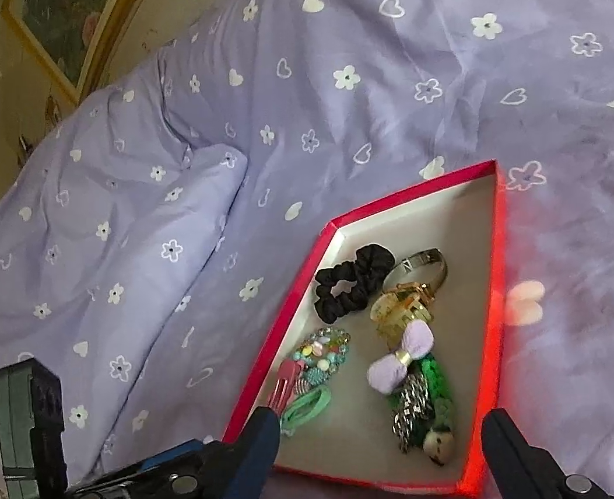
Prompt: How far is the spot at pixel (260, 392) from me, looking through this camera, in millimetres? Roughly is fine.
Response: 301 mm

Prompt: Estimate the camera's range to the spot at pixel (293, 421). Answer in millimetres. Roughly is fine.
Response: 241 mm

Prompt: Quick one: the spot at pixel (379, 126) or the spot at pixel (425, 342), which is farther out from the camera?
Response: the spot at pixel (379, 126)

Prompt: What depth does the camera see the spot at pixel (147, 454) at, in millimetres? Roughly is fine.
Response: 372 mm

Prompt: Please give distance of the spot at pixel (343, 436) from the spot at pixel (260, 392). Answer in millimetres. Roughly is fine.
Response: 108 mm

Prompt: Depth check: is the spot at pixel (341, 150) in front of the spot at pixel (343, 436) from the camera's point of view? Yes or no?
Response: no

